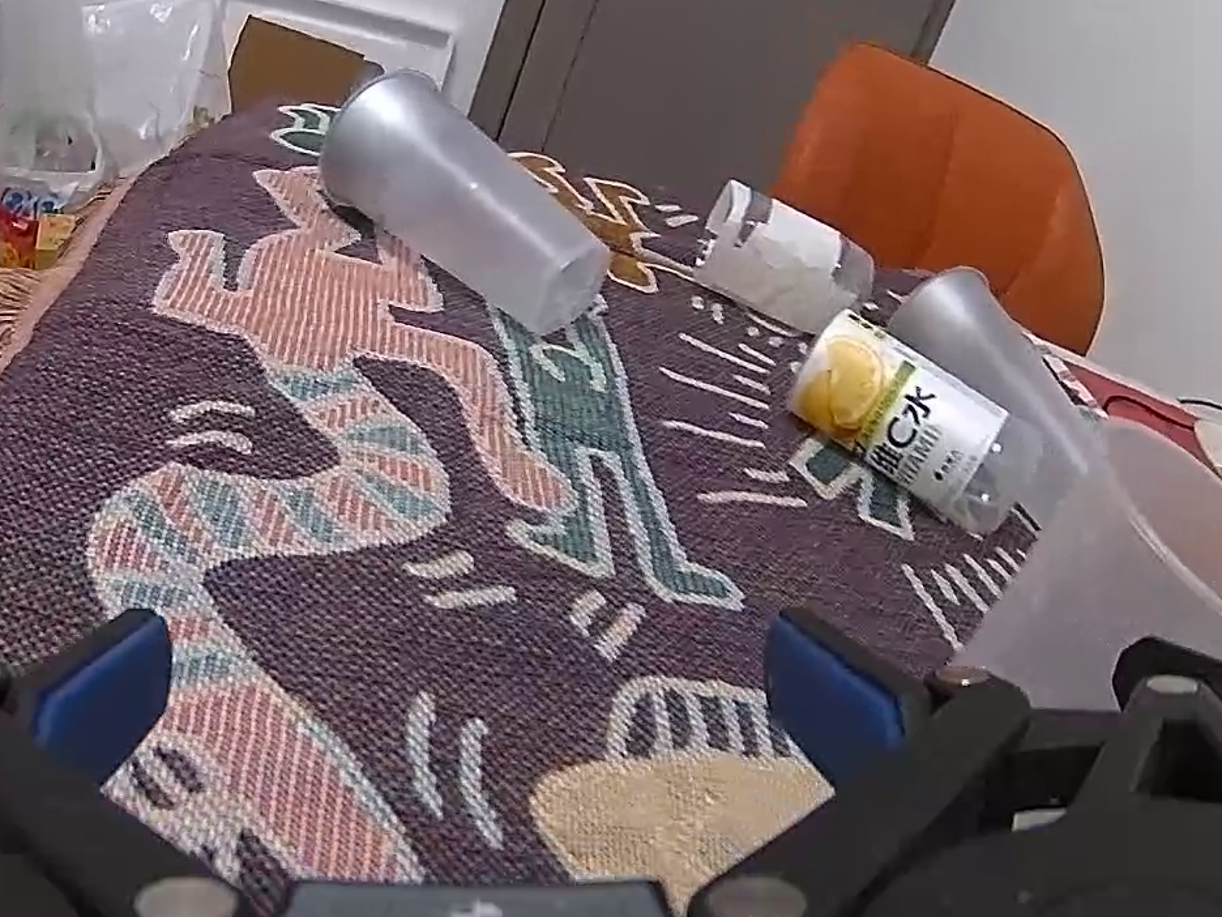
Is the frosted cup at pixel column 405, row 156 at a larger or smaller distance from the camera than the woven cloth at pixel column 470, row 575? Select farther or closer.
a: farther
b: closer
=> a
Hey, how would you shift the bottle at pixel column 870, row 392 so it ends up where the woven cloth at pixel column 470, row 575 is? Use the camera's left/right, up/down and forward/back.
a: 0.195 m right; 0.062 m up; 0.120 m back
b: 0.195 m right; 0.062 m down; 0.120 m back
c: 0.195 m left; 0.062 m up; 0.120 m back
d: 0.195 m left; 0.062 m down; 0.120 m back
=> d
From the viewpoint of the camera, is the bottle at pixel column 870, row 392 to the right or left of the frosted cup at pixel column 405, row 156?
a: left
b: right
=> b
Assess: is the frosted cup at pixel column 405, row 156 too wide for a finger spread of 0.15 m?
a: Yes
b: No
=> b
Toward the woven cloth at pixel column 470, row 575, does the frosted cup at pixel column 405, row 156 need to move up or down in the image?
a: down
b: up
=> a
